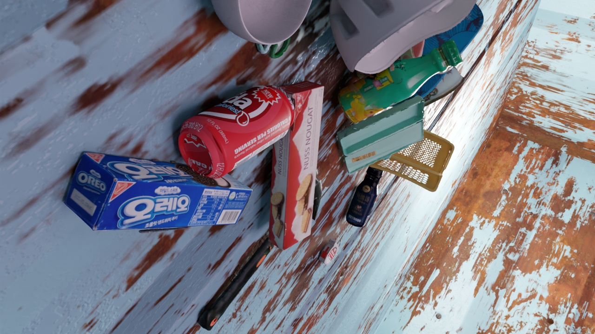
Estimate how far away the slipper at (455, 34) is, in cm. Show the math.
Opposite edges: (474, 5), (440, 95)
True size parallel to the image plane ≈ 19.4 cm
Size in the image = √((474 − 440)² + (95 − 5)²) = 96 px
Focal length ≈ 430 px
Depth = focal length × true size / size in the image = 430 × 19.4 / 96 = 86.9 cm
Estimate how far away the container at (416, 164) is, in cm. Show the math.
Opposite edges: (371, 164), (436, 190)
True size parallel to the image plane ≈ 16.6 cm
Size in the image = √((436 − 371)² + (190 − 164)²) = 70 px
Depth = focal length × true size / size in the image = 430 × 16.6 / 70 = 102.0 cm
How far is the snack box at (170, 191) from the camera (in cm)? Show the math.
Opposite edges: (68, 187), (243, 211)
True size parallel to the image plane ≈ 20.0 cm
Size in the image = √((243 − 68)² + (211 − 187)²) = 177 px
Depth = focal length × true size / size in the image = 430 × 20.0 / 177 = 48.6 cm
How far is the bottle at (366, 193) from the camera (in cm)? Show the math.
Opposite edges: (375, 168), (353, 225)
True size parallel to the image plane ≈ 15.5 cm
Size in the image = √((375 − 353)² + (225 − 168)²) = 61 px
Depth = focal length × true size / size in the image = 430 × 15.5 / 61 = 109.3 cm
